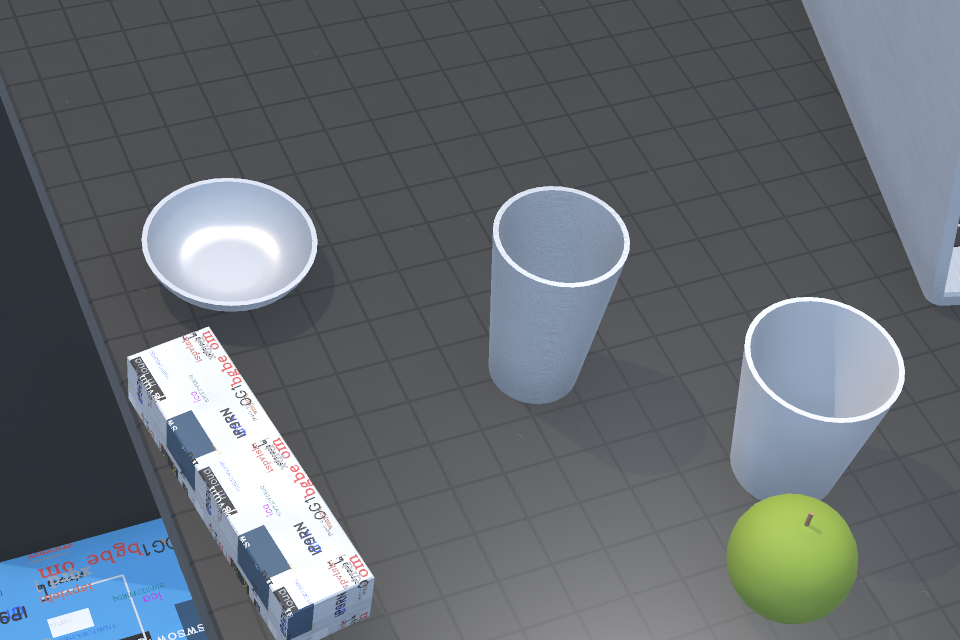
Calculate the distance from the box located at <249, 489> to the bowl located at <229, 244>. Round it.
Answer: Around 20 centimeters
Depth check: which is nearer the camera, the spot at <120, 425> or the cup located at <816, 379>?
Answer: The cup located at <816, 379>
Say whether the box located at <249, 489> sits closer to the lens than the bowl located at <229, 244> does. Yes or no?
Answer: Yes
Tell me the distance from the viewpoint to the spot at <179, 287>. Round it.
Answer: Around 108 centimeters
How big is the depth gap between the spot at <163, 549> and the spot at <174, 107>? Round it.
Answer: Around 86 centimeters
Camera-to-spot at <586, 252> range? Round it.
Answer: Around 104 centimeters
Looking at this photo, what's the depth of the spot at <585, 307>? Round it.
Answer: Around 100 centimeters
